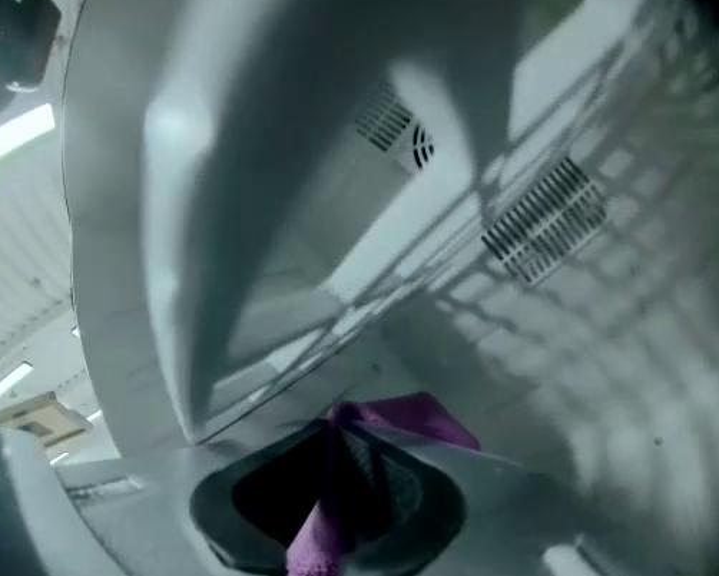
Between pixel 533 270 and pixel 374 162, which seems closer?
pixel 533 270

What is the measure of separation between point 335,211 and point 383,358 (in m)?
0.151

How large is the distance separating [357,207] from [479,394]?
198mm

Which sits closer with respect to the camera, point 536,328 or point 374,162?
point 536,328

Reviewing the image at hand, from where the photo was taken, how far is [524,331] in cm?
14.1

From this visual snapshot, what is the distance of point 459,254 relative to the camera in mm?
158

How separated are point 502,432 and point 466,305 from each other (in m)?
0.124

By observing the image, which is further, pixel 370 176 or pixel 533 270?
pixel 370 176

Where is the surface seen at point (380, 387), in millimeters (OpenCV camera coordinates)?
(20, 90, 184)

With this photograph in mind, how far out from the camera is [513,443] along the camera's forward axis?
0.149 metres

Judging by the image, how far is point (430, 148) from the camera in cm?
14.4

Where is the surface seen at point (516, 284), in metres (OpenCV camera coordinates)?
(0.113, -0.005, 0.141)

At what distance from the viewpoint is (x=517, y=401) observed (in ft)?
0.482

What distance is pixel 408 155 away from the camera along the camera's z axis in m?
0.159

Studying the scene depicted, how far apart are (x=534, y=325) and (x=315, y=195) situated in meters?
0.225

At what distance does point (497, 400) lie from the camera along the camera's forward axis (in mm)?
156

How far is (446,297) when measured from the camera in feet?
0.559
